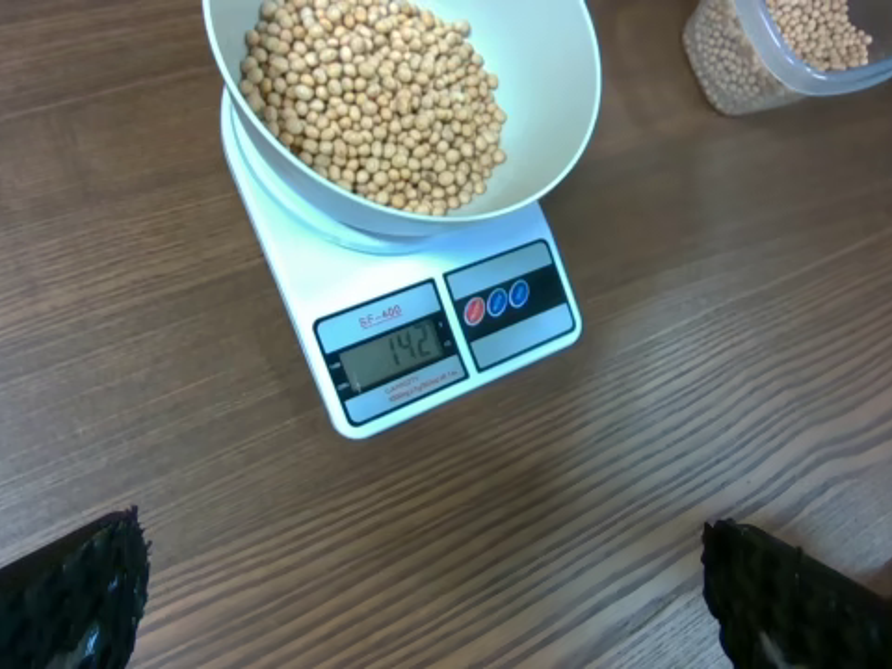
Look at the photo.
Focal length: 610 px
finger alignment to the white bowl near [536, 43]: right 0.048 meters, up 0.071 meters
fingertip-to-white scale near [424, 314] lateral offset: left 0.007 meters
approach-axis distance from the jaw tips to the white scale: 0.211 meters
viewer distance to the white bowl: 0.296 meters
